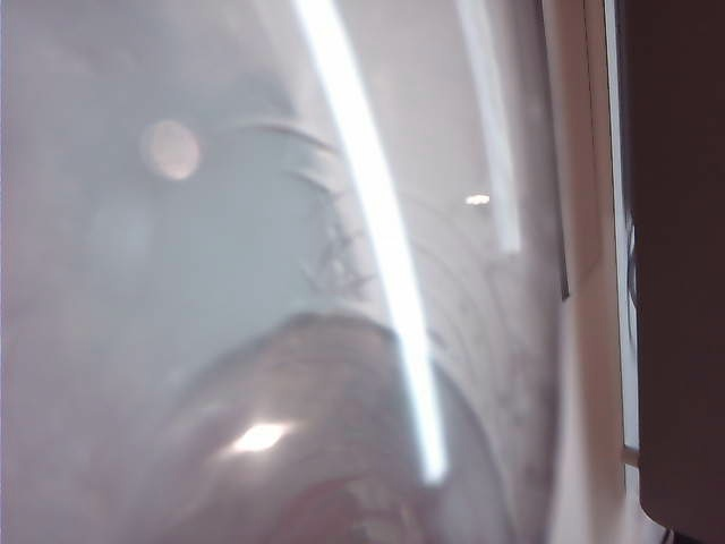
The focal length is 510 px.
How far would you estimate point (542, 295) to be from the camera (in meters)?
0.418

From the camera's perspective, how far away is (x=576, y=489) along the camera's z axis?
20.81 inches

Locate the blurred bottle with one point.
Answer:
(284, 341)

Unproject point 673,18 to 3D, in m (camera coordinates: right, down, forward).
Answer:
(0.241, -0.199, 0.407)

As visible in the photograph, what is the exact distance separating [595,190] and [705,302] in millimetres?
154

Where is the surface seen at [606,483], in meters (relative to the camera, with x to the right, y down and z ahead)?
(0.279, 0.250, 0.608)

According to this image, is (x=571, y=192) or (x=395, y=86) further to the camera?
(x=571, y=192)

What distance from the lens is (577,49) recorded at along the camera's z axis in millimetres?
412

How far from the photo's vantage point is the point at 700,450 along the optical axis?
1.864 feet

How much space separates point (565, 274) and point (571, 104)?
0.461ft

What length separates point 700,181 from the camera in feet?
1.468

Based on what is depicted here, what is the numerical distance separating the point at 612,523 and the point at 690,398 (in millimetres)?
204

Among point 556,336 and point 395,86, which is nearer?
point 395,86

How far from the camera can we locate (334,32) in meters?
0.229

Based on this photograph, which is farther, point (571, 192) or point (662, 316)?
point (662, 316)

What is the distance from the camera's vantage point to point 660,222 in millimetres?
490

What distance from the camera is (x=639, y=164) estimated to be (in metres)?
0.482

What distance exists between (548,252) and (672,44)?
0.194m
